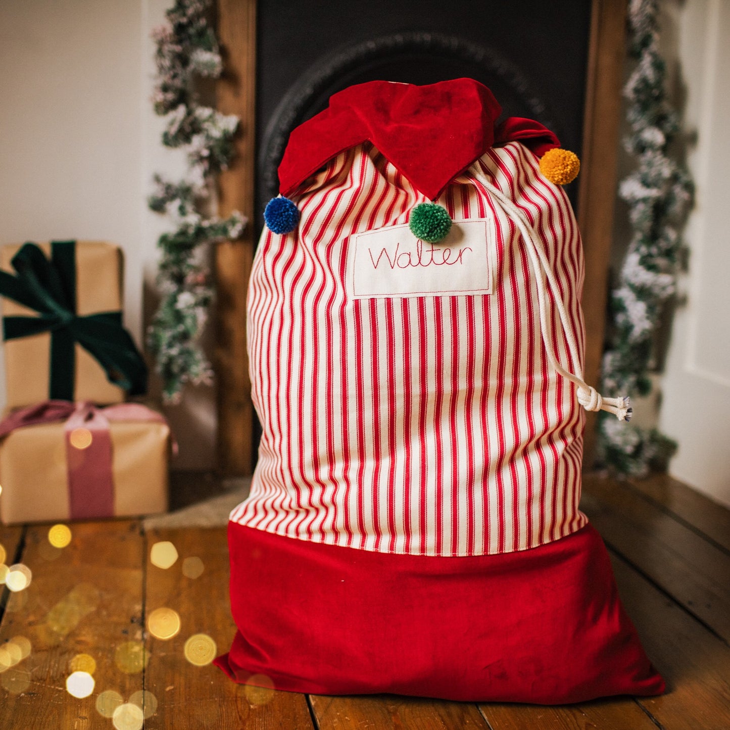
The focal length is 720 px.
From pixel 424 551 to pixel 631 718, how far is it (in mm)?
312

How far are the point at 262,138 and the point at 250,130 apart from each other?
0.10 feet

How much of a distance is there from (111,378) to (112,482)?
210 millimetres

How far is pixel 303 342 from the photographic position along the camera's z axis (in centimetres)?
85

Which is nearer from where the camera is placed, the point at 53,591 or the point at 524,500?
the point at 524,500

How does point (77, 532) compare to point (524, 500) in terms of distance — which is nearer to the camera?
point (524, 500)

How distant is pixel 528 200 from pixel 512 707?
61 cm

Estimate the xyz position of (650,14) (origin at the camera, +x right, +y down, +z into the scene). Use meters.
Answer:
(0.61, -0.75, 1.54)

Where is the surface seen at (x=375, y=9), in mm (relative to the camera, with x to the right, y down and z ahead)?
(20, -718, 1449)

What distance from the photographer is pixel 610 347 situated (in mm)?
1700

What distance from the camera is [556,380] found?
2.79 feet

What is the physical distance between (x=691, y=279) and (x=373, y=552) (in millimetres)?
1176

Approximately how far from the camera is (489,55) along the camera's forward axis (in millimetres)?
1486

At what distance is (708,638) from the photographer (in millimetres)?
1024

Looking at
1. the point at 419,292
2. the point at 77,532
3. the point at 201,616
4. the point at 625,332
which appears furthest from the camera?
the point at 625,332

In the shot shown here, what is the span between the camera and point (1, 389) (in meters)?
1.52

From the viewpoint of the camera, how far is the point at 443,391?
83 centimetres

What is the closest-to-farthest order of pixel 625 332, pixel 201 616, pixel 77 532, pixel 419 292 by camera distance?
pixel 419 292 → pixel 201 616 → pixel 77 532 → pixel 625 332

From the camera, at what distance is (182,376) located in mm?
1476

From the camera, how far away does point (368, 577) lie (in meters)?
0.84

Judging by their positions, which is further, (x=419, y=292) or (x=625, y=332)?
(x=625, y=332)

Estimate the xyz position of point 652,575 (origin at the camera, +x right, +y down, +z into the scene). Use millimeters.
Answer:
(486, 355, 1208)

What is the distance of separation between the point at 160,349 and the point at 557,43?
1.06m
